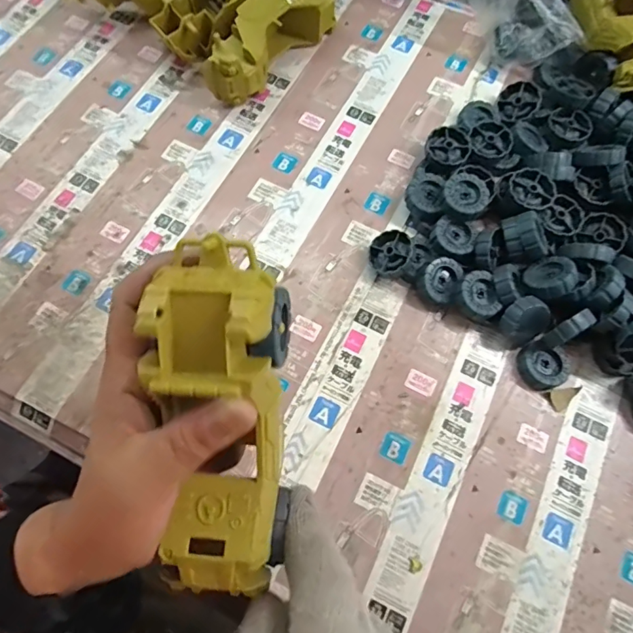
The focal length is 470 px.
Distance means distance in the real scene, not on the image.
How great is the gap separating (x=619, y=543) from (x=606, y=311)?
0.17m

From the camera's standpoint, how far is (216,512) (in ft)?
0.72

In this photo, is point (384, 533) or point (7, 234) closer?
point (384, 533)

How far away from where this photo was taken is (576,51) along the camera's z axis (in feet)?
1.50

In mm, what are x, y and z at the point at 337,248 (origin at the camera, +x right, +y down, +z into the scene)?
(18, -60, 411)

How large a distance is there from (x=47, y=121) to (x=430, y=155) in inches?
14.57

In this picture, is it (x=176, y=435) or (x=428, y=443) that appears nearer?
(x=176, y=435)

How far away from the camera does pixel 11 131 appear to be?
1.491 feet

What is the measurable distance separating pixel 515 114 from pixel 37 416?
1.631ft

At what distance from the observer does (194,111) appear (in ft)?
1.53

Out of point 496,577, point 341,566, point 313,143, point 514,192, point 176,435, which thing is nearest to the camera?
point 176,435

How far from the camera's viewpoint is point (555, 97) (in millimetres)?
447

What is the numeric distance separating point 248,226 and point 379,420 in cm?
20.1

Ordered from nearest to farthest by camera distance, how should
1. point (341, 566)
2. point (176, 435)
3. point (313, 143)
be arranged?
point (176, 435) → point (341, 566) → point (313, 143)

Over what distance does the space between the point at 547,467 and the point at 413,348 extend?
0.441 ft

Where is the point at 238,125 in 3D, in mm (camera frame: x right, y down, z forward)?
(-76, -186, 457)

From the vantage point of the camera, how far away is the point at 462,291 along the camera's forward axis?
373mm

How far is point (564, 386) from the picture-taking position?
38.3 cm

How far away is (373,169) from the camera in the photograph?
17.30 inches

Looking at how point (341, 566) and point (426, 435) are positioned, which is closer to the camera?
point (341, 566)

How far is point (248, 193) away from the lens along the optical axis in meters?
0.43

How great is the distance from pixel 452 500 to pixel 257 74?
404 mm

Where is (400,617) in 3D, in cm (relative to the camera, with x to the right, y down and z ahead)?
(5.8, 20.7, 32.3)
